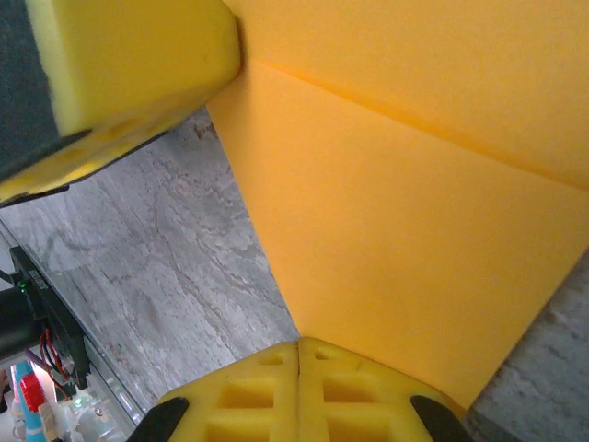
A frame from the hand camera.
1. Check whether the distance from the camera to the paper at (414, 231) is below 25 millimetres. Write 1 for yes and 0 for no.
0
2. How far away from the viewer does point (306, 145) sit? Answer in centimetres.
approx. 7.3 centimetres
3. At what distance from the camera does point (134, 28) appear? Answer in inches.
approx. 2.5 inches
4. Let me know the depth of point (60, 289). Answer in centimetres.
approx. 31.2 centimetres
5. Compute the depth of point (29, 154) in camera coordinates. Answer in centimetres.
approx. 6.1 centimetres
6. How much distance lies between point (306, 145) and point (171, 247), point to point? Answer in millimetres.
approx. 81 millimetres
